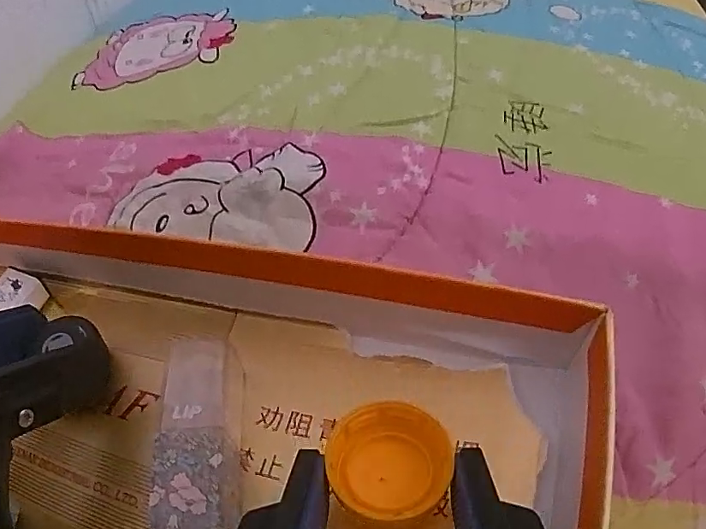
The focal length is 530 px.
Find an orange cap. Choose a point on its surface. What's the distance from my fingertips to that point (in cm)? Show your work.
Where the fingertips would meet: pixel (396, 474), depth ≈ 12.9 cm
Orange cap: pixel (389, 472), depth ≈ 11.9 cm
Forward = object depth - fingertip depth = 11.9 - 12.9 = -1.0 cm
Right of the fingertips ≈ -0.2 cm
Down from the fingertips ≈ -0.3 cm
Distance = sqrt(forward^2 + right^2 + down^2) = sqrt((-1.0)^2 + (-0.2)^2 + (-0.3)^2) = 1.1 cm
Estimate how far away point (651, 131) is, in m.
0.227
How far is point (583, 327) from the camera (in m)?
0.136
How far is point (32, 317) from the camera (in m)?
0.147
